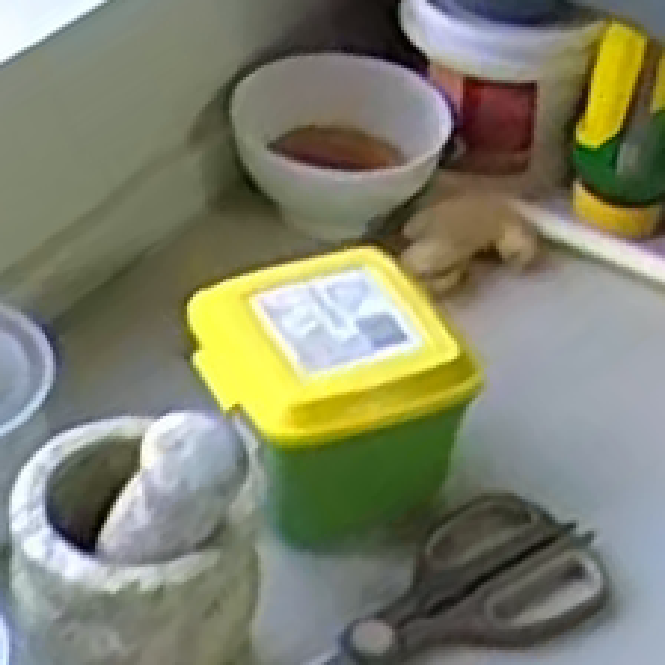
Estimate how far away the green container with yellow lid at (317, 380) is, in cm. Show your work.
Opposite edges: (254, 270), (388, 534)
Physical span ≈ 14.5 cm
Span in the image = √((388 - 254)² + (534 - 270)²) = 296 px
Focal length ≈ 1850 px
Distance = focal length · physical span / span in the image = 1850 · 14.5 / 296 = 90.6 cm
